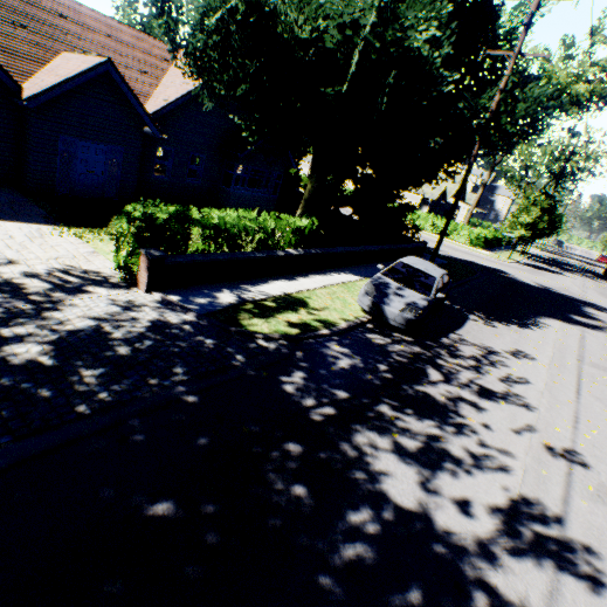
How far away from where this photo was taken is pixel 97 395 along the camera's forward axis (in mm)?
5243

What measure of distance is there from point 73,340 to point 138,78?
16575 mm

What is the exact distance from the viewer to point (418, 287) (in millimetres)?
11358

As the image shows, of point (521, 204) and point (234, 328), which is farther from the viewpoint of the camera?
point (521, 204)

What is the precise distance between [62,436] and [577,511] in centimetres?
738

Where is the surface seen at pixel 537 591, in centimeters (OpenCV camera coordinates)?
(265, 325, 465)

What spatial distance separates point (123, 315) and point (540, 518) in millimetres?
7685

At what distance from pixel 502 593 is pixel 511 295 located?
1867 cm

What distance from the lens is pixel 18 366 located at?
206 inches

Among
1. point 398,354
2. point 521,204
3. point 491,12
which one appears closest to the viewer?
point 398,354

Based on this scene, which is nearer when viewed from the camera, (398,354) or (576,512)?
(576,512)

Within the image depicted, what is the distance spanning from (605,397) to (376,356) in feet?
22.3

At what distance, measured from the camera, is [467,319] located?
13.9 metres

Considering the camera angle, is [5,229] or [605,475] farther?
[5,229]

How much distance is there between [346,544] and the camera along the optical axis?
14.5 feet

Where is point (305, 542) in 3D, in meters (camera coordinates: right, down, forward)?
(0.02, 2.58, 4.29)

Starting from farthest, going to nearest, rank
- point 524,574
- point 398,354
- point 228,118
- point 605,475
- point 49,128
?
1. point 228,118
2. point 49,128
3. point 398,354
4. point 605,475
5. point 524,574

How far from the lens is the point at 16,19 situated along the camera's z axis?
1344 cm

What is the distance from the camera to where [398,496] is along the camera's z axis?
5294 mm

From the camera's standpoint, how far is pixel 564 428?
8433 mm

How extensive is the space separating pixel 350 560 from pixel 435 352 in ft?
22.6

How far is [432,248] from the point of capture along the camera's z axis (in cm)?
2905

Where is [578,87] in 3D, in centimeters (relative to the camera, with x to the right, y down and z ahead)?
(2187, -1732, 2962)
